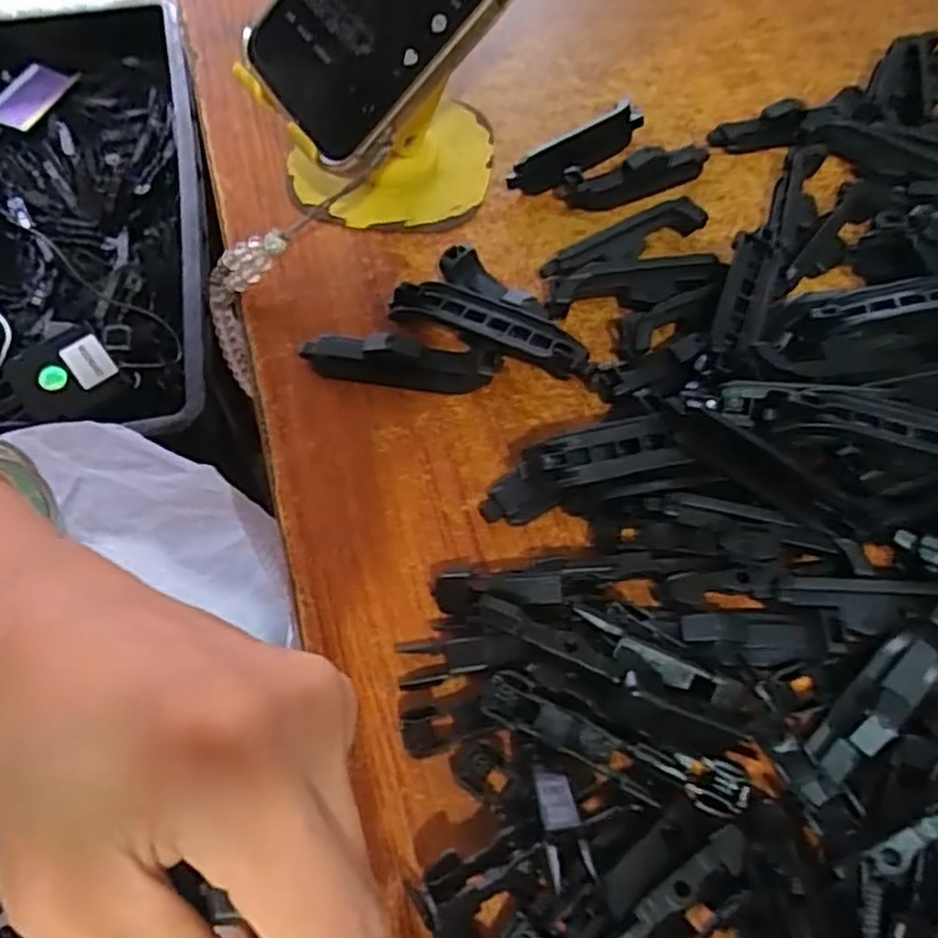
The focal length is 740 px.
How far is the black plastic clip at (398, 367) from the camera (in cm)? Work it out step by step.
Endpoints: (301, 347), (493, 376)
Physical span ≈ 7.4 cm
Span in pixels = √((493 - 301)² + (376 - 347)²) = 194 px
Distance from the camera = focal length × physical span / span in pixels = 740 × 7.4 / 194 = 28.2 cm
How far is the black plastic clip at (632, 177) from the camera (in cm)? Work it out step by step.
Endpoints: (562, 200), (708, 151)
Physical span ≈ 7.0 cm
Span in pixels = √((708 - 562)² + (200 - 151)²) = 154 px
Distance from the camera = focal length × physical span / span in pixels = 740 × 7.0 / 154 = 33.6 cm
